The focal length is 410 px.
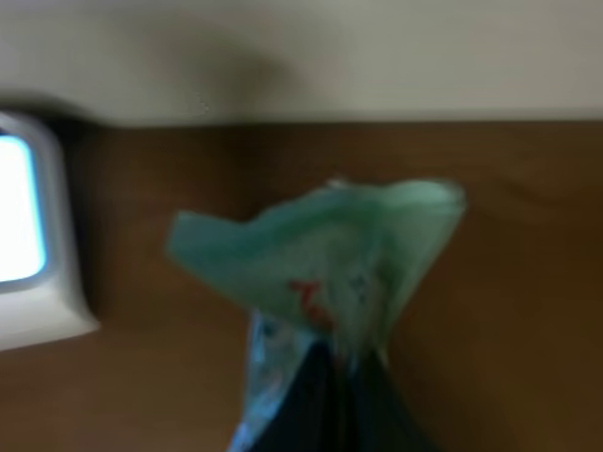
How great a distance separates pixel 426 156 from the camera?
0.379 meters

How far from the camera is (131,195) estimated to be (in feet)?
1.014

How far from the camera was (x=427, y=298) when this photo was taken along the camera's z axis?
13.29 inches

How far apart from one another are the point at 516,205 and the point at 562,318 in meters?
0.115

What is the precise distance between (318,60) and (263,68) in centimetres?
3.7

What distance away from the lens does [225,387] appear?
28.3 cm

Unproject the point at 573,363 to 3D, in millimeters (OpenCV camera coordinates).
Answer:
(248, 126, 350)

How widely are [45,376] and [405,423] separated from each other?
0.904 feet

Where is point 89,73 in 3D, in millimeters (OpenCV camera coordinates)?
(-124, -90, 249)

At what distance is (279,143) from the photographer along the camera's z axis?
34.8 cm

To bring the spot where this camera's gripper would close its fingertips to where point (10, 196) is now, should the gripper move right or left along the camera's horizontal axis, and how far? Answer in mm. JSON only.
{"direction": "left", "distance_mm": 152}

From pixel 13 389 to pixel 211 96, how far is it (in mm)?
222

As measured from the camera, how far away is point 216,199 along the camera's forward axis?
32.1 centimetres

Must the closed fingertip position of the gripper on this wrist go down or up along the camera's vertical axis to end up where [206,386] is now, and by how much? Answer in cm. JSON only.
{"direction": "down", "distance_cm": 7.4}

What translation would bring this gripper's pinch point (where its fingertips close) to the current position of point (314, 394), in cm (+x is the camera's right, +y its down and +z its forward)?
(-0.5, -0.5, -2.5)

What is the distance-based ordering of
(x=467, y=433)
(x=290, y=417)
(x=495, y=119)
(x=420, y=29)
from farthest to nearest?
(x=495, y=119), (x=467, y=433), (x=420, y=29), (x=290, y=417)

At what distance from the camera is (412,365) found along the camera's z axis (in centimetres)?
31.6

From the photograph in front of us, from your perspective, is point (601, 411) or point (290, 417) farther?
point (601, 411)

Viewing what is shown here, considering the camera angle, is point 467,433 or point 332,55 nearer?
point 332,55

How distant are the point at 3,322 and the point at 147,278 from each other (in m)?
0.089

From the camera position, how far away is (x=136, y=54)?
0.788ft

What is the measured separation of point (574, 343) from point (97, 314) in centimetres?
39.9

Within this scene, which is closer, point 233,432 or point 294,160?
point 233,432

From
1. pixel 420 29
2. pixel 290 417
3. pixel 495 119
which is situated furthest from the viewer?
pixel 495 119

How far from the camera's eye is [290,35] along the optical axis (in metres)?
0.244

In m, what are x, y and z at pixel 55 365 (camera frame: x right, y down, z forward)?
(-0.153, 0.088, 0.267)

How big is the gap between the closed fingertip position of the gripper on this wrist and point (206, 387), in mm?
213
